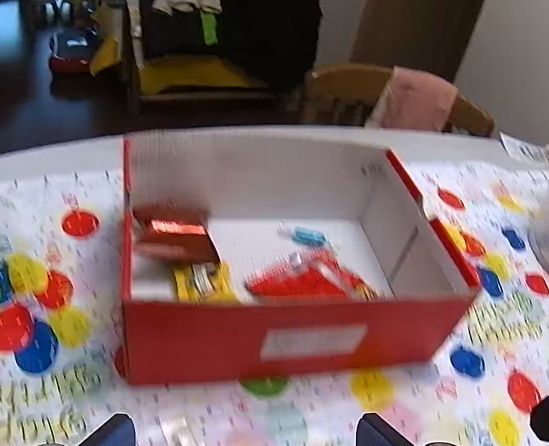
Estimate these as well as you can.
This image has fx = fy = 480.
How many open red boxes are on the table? One.
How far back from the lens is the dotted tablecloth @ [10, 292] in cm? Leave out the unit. 39.5
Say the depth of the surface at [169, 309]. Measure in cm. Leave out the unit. 29.3
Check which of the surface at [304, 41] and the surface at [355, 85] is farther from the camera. surface at [304, 41]
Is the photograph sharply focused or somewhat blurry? Somewhat blurry.
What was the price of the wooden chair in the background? The photo cannot show that.
